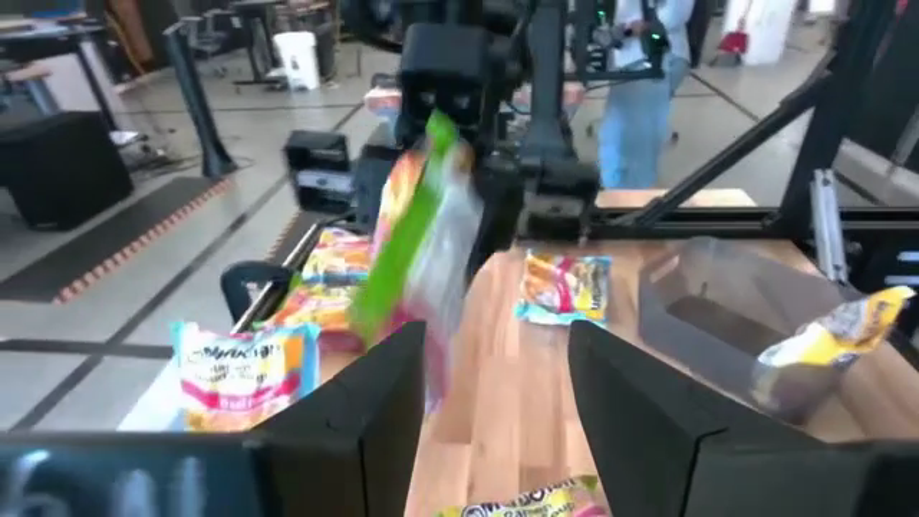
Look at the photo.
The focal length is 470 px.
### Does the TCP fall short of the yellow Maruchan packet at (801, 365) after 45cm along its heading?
No.

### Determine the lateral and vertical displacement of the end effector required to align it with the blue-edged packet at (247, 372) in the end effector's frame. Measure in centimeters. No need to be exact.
It's 20cm left and 18cm down in the gripper's frame.

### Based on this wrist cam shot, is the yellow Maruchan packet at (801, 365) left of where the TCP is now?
No.

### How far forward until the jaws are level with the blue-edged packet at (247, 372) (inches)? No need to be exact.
10in more.

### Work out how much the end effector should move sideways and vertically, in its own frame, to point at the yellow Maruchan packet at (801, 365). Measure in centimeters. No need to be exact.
Move 28cm right and 16cm down.

